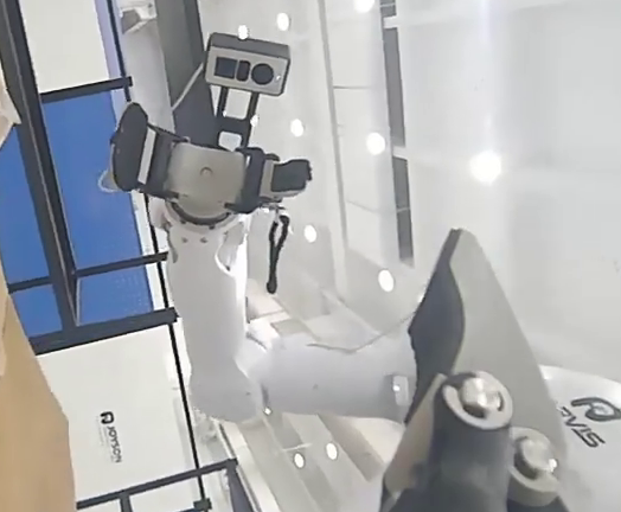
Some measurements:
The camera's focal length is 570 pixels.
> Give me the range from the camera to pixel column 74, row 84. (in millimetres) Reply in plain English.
Pixel column 74, row 84 is at a depth of 2791 millimetres.
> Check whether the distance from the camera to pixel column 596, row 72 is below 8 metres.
Yes
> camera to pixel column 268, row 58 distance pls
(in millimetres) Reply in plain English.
Measured from the camera, pixel column 268, row 58 is 435 millimetres away.
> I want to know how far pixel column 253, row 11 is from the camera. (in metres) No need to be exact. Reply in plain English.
In camera coordinates, pixel column 253, row 11 has a depth of 6.19 metres.
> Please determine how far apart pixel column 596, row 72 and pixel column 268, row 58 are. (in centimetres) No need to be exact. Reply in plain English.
The vector from pixel column 596, row 72 to pixel column 268, row 58 has a length of 459 centimetres.
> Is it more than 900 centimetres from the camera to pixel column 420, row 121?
No
